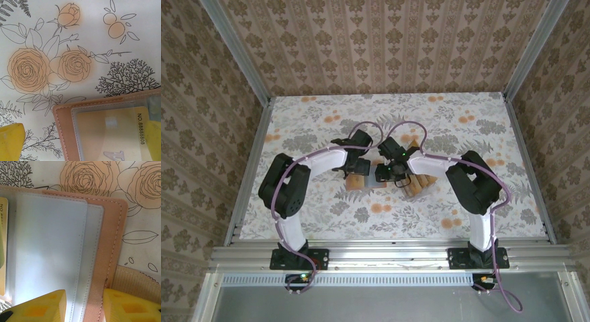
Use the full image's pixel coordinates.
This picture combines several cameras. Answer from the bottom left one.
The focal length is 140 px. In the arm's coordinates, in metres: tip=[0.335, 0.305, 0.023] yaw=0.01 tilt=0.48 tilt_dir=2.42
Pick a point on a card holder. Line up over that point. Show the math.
Card holder: at (113, 241)
Going straight down, the gripper lands at: (87, 292)
Gap right in the image ≈ 0.018 m
Gap up in the image ≈ 0.038 m
Image right, in the arm's axes = (cos(yaw), sin(yaw)) = (cos(0.01), sin(0.01)) = (1.000, 0.010)
Image up, in the arm's axes = (-sin(yaw), cos(yaw)) = (-0.010, 1.000)
Move = gap right · image right + gap up · image up = 0.018 · (1.000, 0.010) + 0.038 · (-0.010, 1.000) = (0.018, 0.038) m
Goal = tip + move = (0.335, 0.305) + (0.018, 0.038) = (0.353, 0.343) m
Distance to move = √(0.018² + 0.038²) = 0.042 m
Lined up before the move (within 0.02 m)? 0.042 ≥ 0.02, so no
